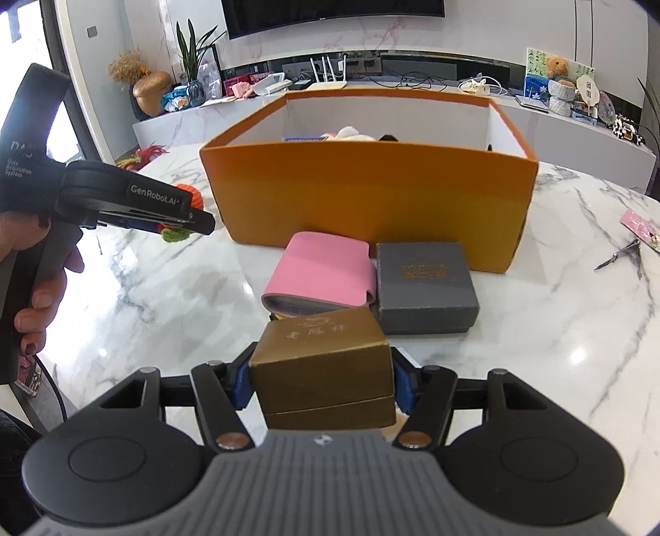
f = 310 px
(1) What depth would a depth sensor at the camera report for the grey case at pixel 425,284 in m? A rough figure will do. Digits only.
Solution: 0.22
(2) depth of the pink pouch at pixel 326,271
Give it in m. A rough figure will do. Digits only.
Solution: 0.23
(3) Estimate the camera's range to pixel 399,182. Give it in m. A rough figure will do. Digits only.
Solution: 0.23
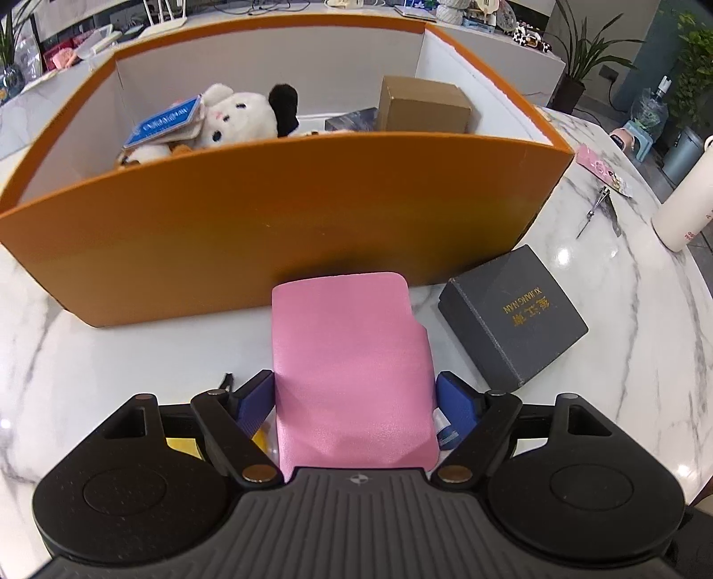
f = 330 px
(4) What depth would a depth sensor at the camera report for the orange box at pixel 276,232 in m? A rough figure will do. Digits only.
Solution: 0.14
(5) depth of the pink wallet at pixel 351,369
Give it in m. A rough figure will do. Digits only.
Solution: 0.14
(6) Estimate the camera's range to the brown carton at pixel 424,104. Give it in m. A rough figure will do. Digits only.
Solution: 0.20
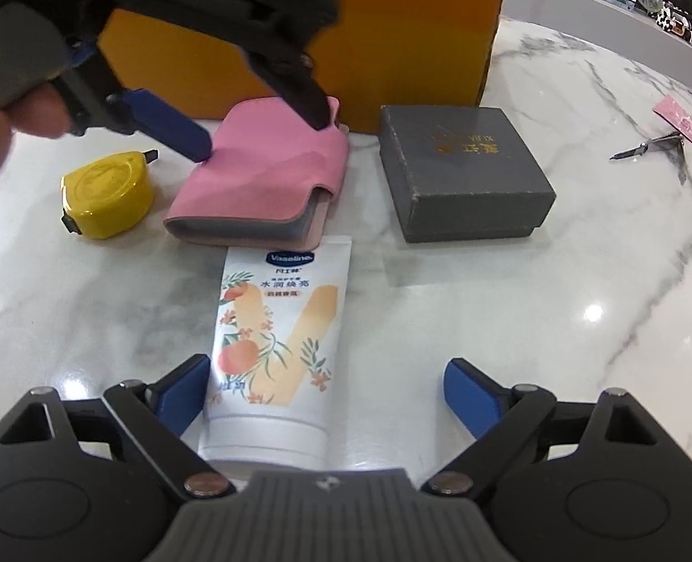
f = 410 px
(7) What depth would a depth sensor at the camera report for the lotion tube at pixel 277,345 in m? A rough figure will do. Digits only.
Solution: 0.15
(8) depth of the marble table at pixel 614,280
Give it in m. A rough figure will do. Digits only.
Solution: 0.19
(9) Estimate the camera's range to pixel 574,329. Give it in m. A rough figure will do. Digits only.
Solution: 0.17
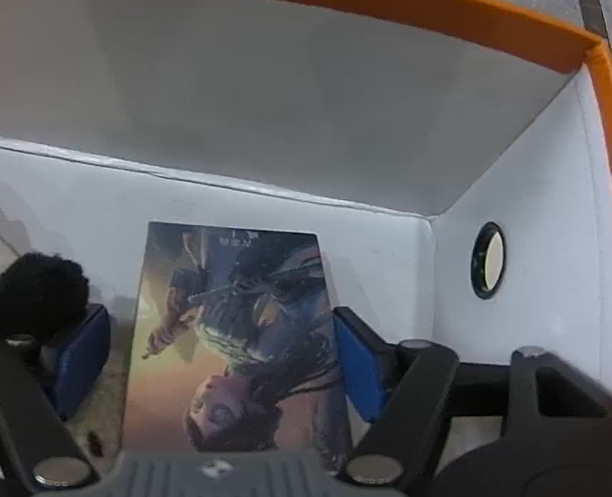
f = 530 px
(10) What depth would a depth sensor at the camera report for the round black-ringed disc at pixel 488,260 in m? A rough figure will do. Digits only.
Solution: 0.16
(11) depth of pixel 610,156
Give it in m. A rough figure will do. Digits only.
Solution: 0.10
(12) Estimate the camera's range to pixel 293,427. Give it in m. A rough figure will do. Digits only.
Solution: 0.12
